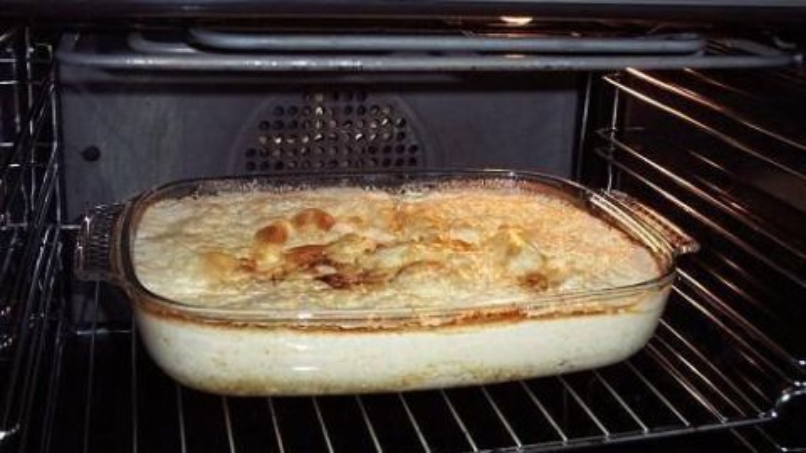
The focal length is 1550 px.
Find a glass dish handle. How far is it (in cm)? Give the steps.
Position in the image: (655, 222)
Opposite edges: (610, 190), (696, 250)
Size in pixels = √((696 − 610)² + (250 − 190)²) = 105 px
Physical size ≈ 7.3 cm
Distance from the camera = focal length × physical size ÷ size in pixels = 1550 × 7.3 ÷ 105 = 107.8 cm
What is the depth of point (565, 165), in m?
1.205
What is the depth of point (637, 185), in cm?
120.0
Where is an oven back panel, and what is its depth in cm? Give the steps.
Position in the image: (308, 126)
Opposite edges: (66, 136), (575, 116)
Size in pixels = √((575 − 66)² + (136 − 116)²) = 509 px
Physical size ≈ 37.4 cm
Distance from the camera = focal length × physical size ÷ size in pixels = 1550 × 37.4 ÷ 509 = 113.9 cm
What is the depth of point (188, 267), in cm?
100.3
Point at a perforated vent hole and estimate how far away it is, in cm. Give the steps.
Position in the image: (333, 135)
Opposite edges: (245, 150), (412, 131)
Size in pixels = √((412 − 245)² + (150 − 131)²) = 168 px
Physical size ≈ 12.4 cm
Distance from the camera = focal length × physical size ÷ size in pixels = 1550 × 12.4 ÷ 168 = 114.4 cm
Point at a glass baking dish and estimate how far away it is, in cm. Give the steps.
Position in the image: (388, 326)
Opposite edges: (81, 275), (665, 301)
Size in pixels = √((665 − 81)² + (301 − 275)²) = 585 px
Physical size ≈ 36.2 cm
Distance from the camera = focal length × physical size ÷ size in pixels = 1550 × 36.2 ÷ 585 = 95.9 cm
